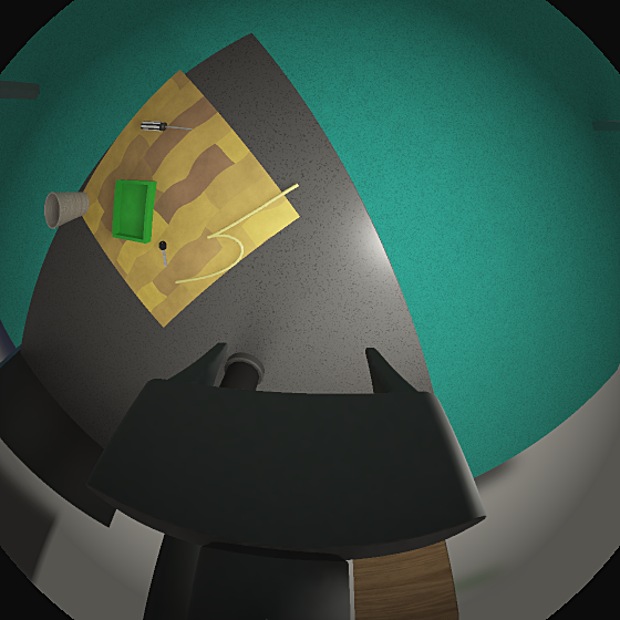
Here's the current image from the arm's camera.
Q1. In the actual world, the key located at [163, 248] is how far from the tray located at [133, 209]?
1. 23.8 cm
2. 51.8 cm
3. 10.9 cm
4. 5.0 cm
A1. 3

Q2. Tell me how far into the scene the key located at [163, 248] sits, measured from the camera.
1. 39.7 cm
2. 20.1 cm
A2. 1

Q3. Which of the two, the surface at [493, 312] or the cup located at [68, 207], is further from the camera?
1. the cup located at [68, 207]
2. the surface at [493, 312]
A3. 2

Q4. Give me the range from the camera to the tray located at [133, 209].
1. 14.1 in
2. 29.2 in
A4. 1

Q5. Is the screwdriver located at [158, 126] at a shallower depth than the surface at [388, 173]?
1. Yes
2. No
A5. 1

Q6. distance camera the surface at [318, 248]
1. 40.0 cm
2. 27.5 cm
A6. 1

